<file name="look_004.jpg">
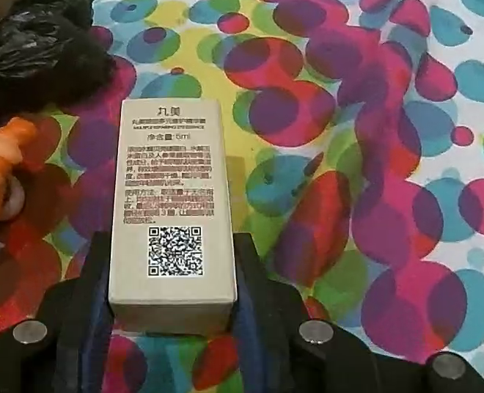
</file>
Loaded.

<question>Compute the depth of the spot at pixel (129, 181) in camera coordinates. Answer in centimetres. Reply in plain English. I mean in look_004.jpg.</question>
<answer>Its depth is about 11.2 centimetres.</answer>
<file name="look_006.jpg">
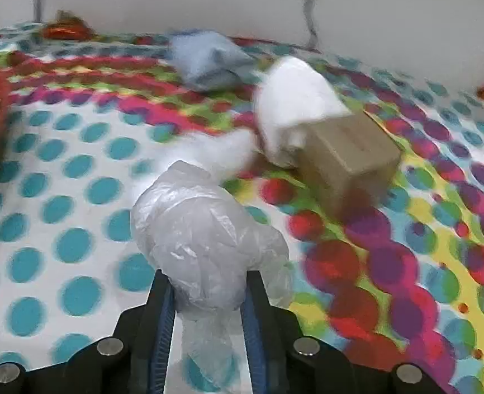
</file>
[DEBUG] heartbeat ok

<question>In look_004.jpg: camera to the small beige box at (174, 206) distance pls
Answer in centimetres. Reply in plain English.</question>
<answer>11.0 centimetres.</answer>
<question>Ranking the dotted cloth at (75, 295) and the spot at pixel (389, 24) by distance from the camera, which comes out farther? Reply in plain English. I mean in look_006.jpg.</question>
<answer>The spot at pixel (389, 24), I'd say.</answer>
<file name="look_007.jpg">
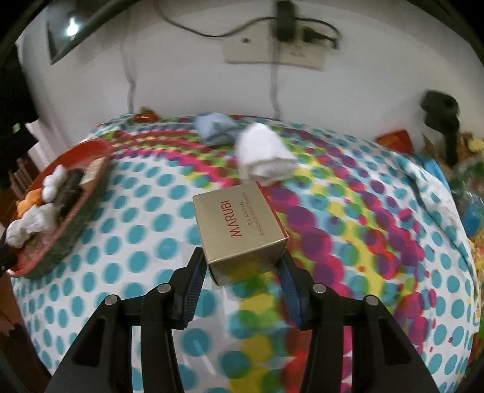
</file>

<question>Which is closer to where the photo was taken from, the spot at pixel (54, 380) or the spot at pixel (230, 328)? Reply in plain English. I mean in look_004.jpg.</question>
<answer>The spot at pixel (54, 380) is closer to the camera.</answer>
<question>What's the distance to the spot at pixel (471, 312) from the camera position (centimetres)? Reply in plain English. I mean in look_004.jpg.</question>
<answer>About 11.7 centimetres from the camera.</answer>
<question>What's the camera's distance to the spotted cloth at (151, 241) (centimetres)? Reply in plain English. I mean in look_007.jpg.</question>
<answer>Maybe 17.3 centimetres.</answer>
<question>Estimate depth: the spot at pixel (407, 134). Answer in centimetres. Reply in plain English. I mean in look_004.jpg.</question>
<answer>The depth is 15.3 centimetres.</answer>
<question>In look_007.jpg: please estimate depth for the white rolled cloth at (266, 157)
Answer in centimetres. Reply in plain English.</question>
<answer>It's about 18.4 centimetres away.</answer>
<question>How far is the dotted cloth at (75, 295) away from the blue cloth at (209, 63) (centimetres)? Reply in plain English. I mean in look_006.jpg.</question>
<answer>About 19.2 centimetres, straight-line.</answer>
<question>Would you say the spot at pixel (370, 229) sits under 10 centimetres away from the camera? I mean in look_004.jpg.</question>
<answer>no</answer>
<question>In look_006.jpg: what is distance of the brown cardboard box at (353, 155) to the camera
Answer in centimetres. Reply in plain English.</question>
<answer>That's 17.6 centimetres.</answer>
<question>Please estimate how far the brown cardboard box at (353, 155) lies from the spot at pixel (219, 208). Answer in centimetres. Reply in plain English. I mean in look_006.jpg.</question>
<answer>9.3 centimetres or so.</answer>
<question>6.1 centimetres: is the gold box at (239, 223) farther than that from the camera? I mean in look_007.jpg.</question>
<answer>yes</answer>
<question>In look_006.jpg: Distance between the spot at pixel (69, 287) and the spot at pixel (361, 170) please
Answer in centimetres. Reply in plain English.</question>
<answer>It comes to 16.8 centimetres.</answer>
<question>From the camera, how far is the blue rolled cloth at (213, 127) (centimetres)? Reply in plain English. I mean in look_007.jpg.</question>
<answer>Estimated at 23.9 centimetres.</answer>
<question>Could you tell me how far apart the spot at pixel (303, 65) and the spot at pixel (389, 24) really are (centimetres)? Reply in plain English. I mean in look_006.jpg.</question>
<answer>About 15.6 centimetres.</answer>
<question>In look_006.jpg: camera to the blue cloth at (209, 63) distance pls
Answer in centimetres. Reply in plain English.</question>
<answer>Looks like 25.4 centimetres.</answer>
